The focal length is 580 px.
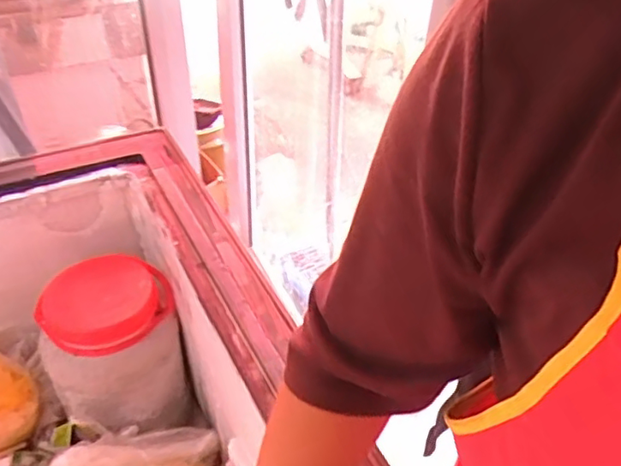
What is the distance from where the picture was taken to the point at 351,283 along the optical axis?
12.65 inches

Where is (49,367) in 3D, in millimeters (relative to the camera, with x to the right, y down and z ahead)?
(-328, 170, 747)

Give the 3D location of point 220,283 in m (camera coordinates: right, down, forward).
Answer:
(-0.099, 0.055, 0.647)

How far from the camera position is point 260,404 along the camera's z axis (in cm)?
55.8

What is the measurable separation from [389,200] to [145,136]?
0.659 m

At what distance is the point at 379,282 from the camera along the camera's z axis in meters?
0.301

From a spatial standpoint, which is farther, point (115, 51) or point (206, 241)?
point (115, 51)

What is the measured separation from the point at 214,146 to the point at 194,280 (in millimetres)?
1522

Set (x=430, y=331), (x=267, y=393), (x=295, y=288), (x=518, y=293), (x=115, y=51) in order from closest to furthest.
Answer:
(x=518, y=293) → (x=430, y=331) → (x=267, y=393) → (x=295, y=288) → (x=115, y=51)

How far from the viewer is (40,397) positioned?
2.837ft

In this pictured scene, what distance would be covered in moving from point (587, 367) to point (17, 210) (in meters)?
0.744

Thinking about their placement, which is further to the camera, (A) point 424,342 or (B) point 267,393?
(B) point 267,393

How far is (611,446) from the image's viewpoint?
20.2cm

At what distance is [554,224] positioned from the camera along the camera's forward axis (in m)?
0.193

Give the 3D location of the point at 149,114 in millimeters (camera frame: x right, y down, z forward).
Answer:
(-558, -412, 2043)

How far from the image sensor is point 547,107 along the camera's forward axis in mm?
190

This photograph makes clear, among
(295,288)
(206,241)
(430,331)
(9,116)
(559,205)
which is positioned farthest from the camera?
(295,288)

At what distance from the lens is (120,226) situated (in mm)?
856

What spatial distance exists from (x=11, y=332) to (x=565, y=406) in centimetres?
86.3

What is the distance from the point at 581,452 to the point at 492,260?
80mm

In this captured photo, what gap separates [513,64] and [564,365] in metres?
0.110

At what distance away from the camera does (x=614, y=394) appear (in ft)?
0.637
